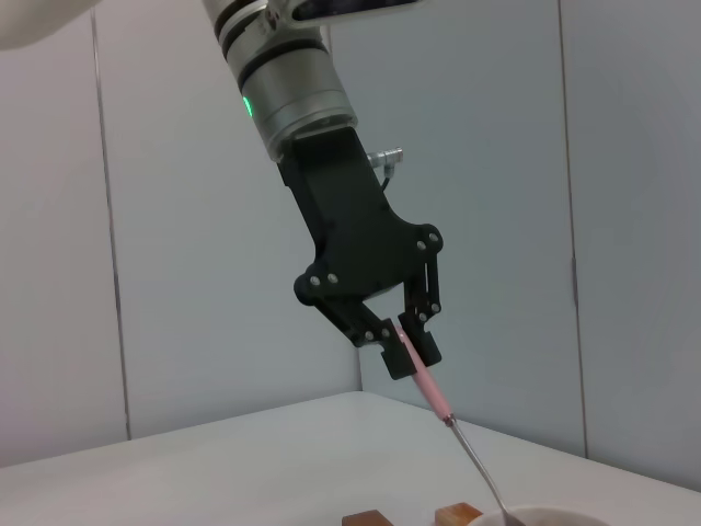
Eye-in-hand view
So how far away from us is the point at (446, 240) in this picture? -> Around 802 mm.
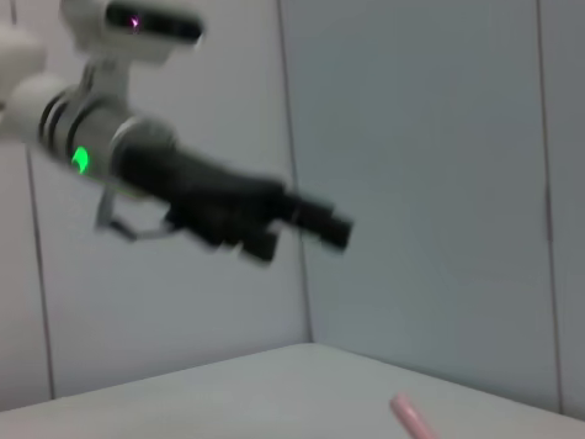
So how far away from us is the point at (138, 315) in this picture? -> Around 905 mm.
